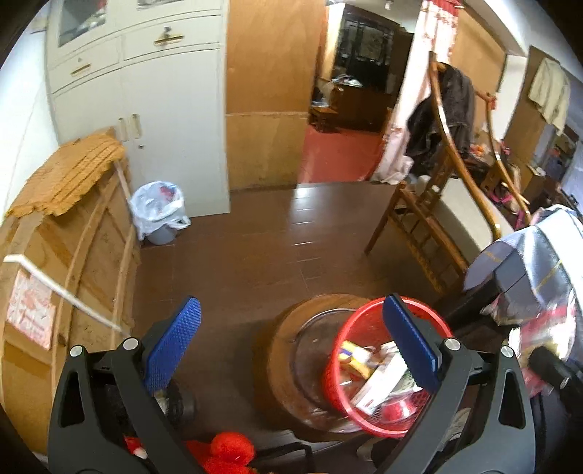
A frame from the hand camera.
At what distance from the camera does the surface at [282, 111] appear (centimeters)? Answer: About 122.1cm
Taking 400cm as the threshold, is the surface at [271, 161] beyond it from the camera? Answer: No
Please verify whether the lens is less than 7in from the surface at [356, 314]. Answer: No
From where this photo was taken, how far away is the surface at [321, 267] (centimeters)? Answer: About 103.9cm
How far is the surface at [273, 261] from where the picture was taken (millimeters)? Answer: About 1028mm
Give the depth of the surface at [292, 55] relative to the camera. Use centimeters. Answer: About 96.9cm
